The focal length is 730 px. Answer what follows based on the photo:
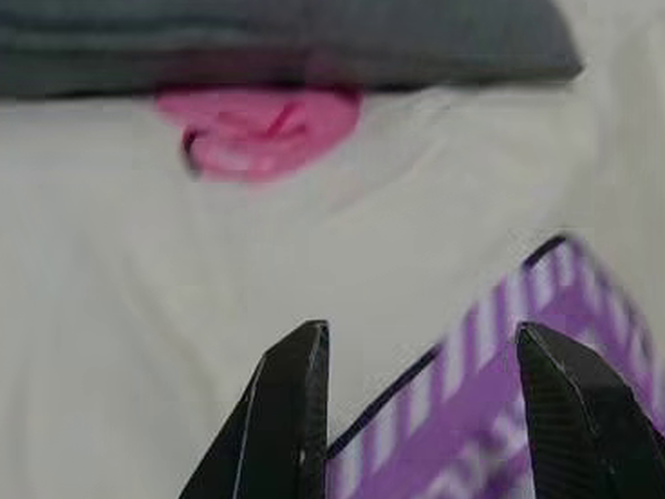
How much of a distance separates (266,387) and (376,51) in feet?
0.590

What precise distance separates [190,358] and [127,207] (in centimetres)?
5.9

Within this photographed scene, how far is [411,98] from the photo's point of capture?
0.260 m

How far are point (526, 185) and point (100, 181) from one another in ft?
0.446

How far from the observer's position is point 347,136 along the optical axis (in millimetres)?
247

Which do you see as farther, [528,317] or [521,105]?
[521,105]

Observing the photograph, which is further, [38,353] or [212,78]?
[212,78]

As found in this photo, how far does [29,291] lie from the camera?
205mm

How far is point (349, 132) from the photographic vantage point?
249mm

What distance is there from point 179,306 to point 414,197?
0.080m

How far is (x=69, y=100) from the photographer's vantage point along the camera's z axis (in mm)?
257

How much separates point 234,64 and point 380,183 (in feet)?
0.221

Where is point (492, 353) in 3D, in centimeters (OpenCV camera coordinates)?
(4.3, 2.8, 19.3)

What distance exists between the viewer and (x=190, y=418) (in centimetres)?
18.3

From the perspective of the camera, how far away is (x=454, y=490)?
170 mm

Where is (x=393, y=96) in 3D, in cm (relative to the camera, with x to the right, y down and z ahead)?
(2.2, -5.5, 26.1)

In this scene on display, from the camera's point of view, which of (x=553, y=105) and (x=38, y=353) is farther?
(x=553, y=105)

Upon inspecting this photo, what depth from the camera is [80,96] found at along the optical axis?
0.847 feet

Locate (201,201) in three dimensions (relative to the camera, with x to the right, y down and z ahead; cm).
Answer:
(-4.0, -1.5, 22.7)

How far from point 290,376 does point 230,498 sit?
0.021 m

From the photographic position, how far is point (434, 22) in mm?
244
